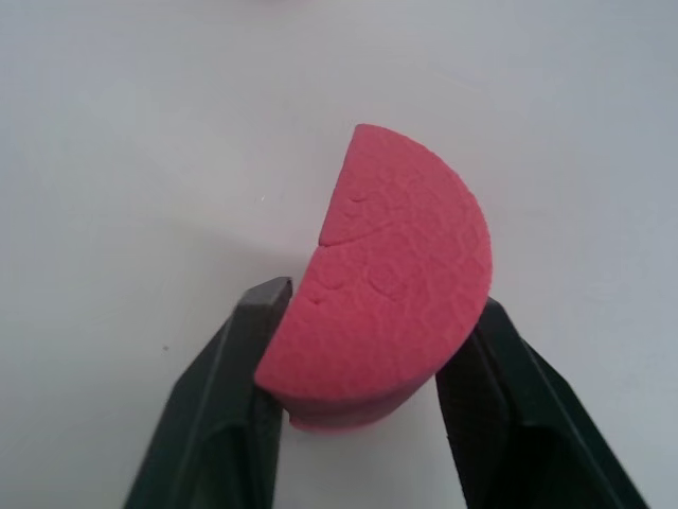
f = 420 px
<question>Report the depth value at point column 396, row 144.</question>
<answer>7.7 centimeters</answer>
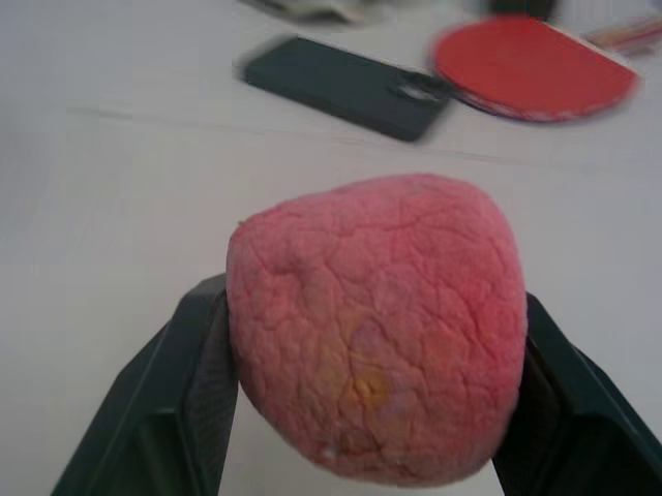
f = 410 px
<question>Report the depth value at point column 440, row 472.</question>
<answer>6.2 centimeters</answer>
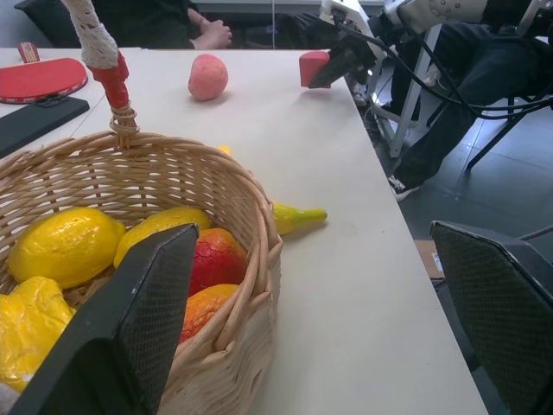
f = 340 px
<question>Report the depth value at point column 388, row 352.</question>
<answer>24.6 centimeters</answer>
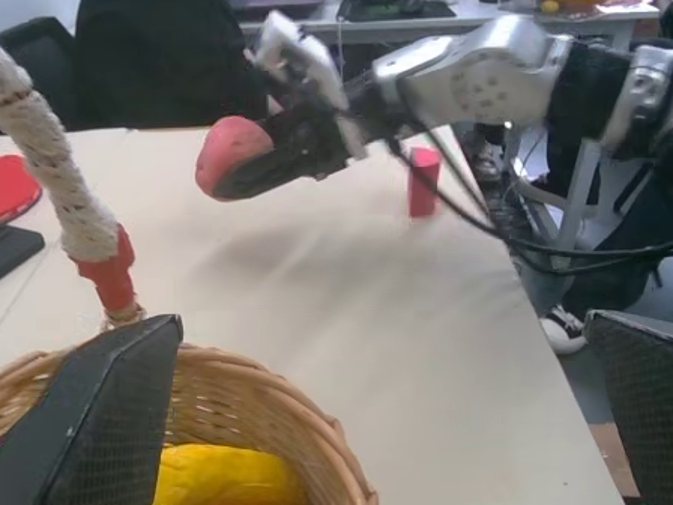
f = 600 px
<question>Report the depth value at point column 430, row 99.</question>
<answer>41.7 centimeters</answer>
